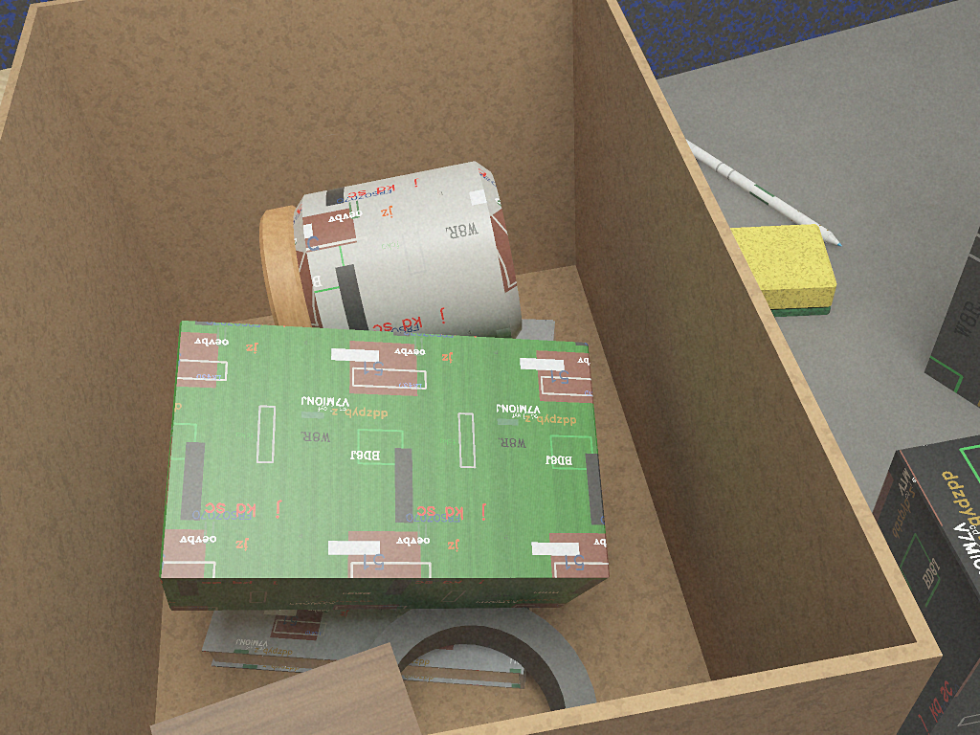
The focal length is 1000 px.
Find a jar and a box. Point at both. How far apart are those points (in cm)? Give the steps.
Jar: pixel (395, 256), depth: about 41.3 cm
Box: pixel (379, 471), depth: about 37.9 cm
Gap in the image plane: about 8.5 cm
Depth gap = 41.3 - 37.9 = 3.4 cm
Total distance = sqrt(gap in the image plane^2 + depth gap^2) = sqrt(8.5^2 + 3.4^2) = 9.2 cm
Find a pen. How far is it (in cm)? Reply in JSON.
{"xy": [759, 192], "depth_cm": 66.7}
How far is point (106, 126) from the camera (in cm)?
51.4
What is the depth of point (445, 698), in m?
0.46
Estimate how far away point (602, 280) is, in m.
0.55
